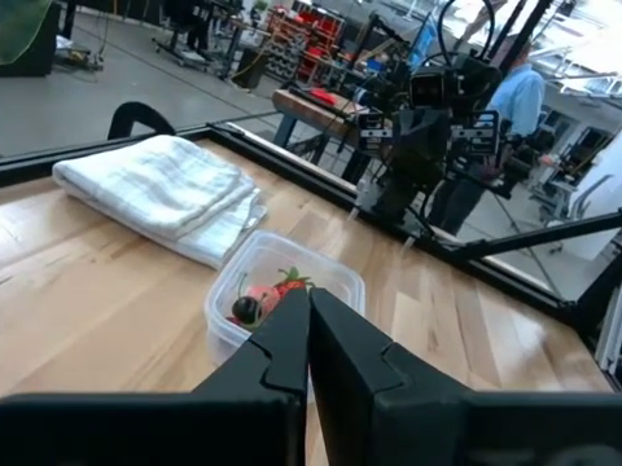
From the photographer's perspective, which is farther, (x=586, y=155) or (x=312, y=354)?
(x=586, y=155)

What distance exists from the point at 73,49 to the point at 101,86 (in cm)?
40.6

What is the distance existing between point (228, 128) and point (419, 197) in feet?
1.295

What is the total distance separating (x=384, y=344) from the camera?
2.91 inches

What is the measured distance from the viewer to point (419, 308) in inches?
21.80

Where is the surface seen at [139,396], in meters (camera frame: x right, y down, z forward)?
(-0.014, 0.014, 0.034)

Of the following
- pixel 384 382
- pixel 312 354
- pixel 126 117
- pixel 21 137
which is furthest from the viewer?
pixel 21 137

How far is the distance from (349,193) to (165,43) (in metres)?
5.210

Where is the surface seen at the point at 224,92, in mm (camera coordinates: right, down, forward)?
(-1067, -1730, 5098)

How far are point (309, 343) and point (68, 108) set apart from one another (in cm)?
342.3

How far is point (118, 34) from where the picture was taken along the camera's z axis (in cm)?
516.9

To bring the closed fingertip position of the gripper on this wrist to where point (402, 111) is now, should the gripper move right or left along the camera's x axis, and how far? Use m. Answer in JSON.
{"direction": "right", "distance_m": 0.122}

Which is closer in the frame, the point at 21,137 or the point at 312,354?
the point at 312,354

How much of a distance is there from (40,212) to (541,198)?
15.594 ft

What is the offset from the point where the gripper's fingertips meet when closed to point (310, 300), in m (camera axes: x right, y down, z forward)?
(-0.001, -0.004, -0.013)

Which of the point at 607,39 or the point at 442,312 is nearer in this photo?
the point at 442,312

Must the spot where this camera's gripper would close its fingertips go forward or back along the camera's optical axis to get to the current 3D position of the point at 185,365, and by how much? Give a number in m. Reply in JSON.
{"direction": "forward", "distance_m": 0.194}

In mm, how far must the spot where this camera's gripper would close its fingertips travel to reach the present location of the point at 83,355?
234

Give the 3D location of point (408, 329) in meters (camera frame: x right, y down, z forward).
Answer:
(0.112, 0.112, 0.498)

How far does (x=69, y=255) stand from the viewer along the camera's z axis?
348 mm

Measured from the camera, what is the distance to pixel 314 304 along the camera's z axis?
0.094 metres

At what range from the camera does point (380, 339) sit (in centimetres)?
7.7

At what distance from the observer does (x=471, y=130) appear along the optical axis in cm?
56.3

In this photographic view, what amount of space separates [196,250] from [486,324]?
0.422 m

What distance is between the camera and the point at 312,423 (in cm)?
31.1

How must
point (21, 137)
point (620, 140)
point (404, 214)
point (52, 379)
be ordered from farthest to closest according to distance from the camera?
point (620, 140) → point (21, 137) → point (404, 214) → point (52, 379)

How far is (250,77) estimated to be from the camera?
453.9 centimetres
